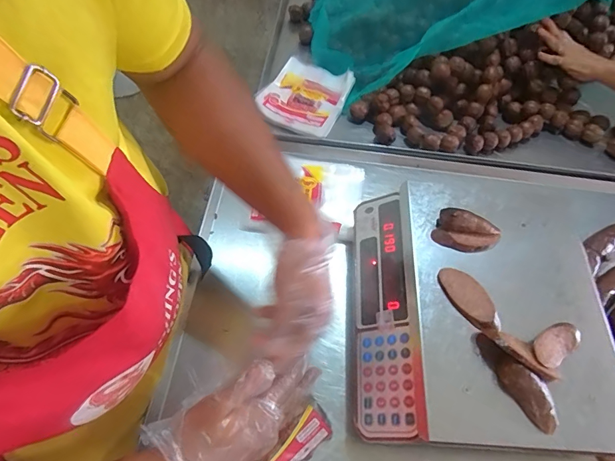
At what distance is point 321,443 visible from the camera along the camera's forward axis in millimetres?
534

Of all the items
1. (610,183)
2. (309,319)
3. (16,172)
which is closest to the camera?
(16,172)

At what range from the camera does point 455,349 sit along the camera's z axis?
1.631 feet

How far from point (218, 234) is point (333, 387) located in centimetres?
30.7

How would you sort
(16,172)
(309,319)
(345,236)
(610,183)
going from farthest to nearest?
(610,183) → (345,236) → (309,319) → (16,172)

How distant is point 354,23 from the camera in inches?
34.52

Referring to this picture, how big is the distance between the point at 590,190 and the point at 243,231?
655mm

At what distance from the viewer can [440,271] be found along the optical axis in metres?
0.540

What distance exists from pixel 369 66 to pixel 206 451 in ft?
2.431

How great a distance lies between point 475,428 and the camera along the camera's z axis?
44.6 centimetres

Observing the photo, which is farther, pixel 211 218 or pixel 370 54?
pixel 370 54

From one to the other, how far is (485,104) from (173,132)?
627 mm

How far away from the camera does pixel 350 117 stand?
0.808 meters

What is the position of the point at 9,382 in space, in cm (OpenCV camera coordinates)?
(-18.6, 9.5, 25.5)

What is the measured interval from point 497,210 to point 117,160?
518 millimetres

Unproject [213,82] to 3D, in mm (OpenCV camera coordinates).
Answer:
(-99, -155, 429)

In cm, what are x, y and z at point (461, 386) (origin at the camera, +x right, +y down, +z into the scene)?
(17.9, 18.1, 47.4)

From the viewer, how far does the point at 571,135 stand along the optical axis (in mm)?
829

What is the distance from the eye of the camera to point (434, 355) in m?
0.489

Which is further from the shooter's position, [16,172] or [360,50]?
[360,50]

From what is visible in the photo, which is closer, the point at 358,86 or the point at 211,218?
the point at 211,218

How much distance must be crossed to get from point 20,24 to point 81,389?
0.854 ft

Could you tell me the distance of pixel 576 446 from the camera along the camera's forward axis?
0.462m
